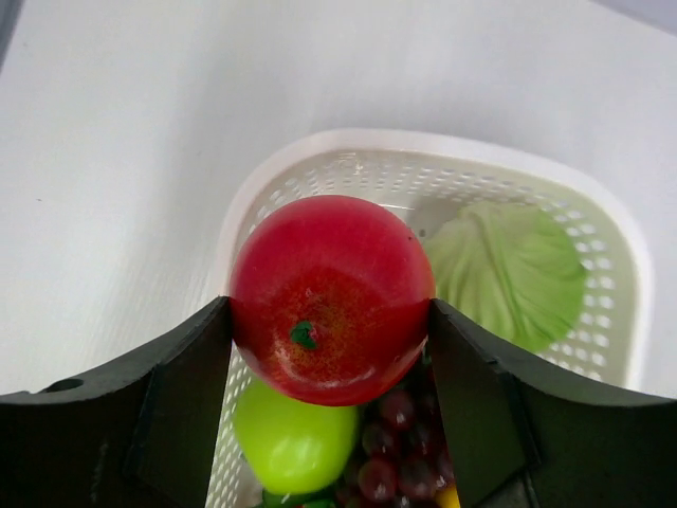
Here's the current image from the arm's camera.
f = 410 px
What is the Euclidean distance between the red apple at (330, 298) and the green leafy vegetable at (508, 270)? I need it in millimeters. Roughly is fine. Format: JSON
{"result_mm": 136}
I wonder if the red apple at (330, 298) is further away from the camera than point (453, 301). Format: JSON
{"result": false}
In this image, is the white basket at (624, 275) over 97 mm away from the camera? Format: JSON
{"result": true}
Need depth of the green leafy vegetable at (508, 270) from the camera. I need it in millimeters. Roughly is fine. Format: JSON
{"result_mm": 220}
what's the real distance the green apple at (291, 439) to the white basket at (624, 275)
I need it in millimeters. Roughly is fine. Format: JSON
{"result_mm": 208}
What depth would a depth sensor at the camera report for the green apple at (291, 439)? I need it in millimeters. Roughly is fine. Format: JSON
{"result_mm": 227}
